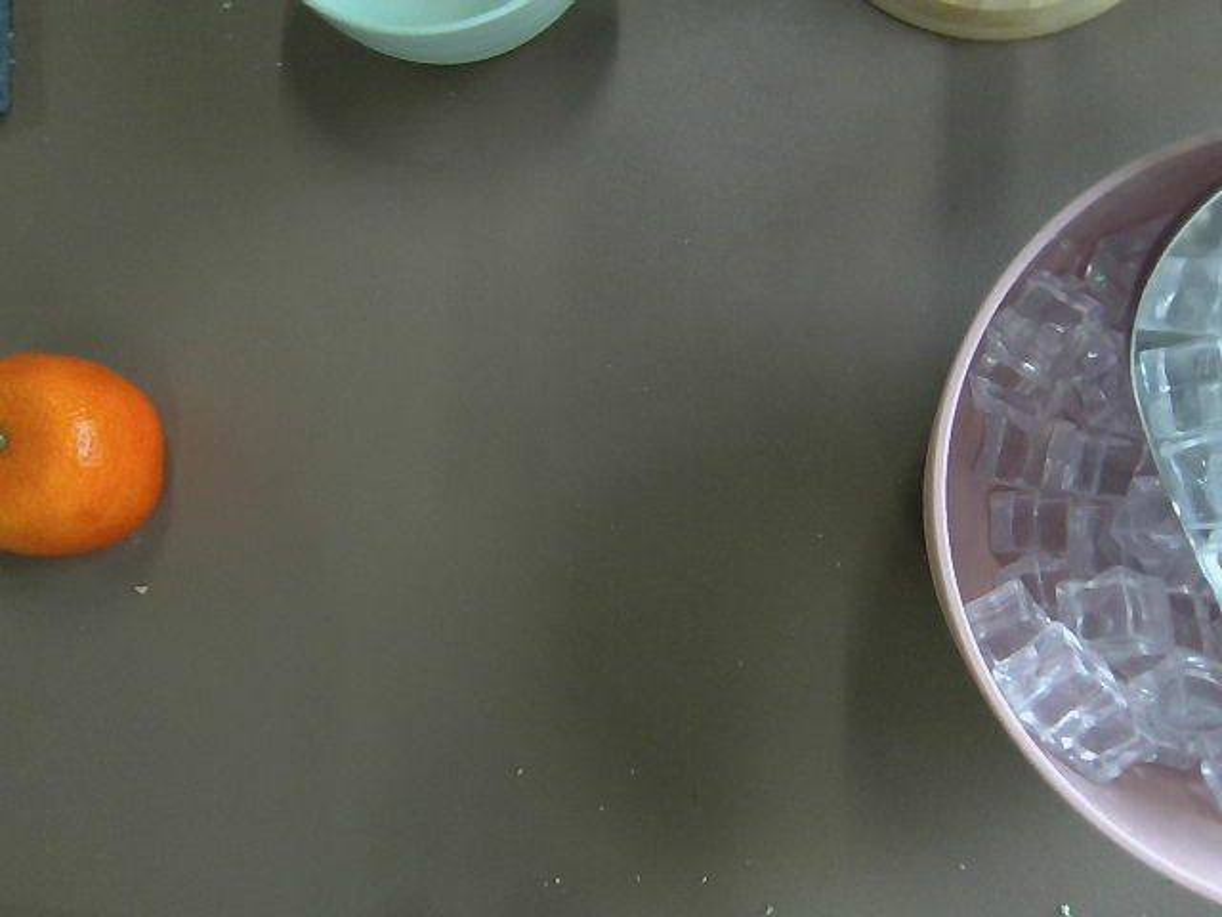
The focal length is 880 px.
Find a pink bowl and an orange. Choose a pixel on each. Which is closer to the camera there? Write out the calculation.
Pink bowl: at (1156, 812), depth ≈ 24.9 cm
Orange: at (83, 440), depth ≈ 30.4 cm
Depths: 24.9 < 30.4
Answer: pink bowl
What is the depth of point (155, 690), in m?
0.336
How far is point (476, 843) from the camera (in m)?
0.320
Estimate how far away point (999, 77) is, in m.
0.337
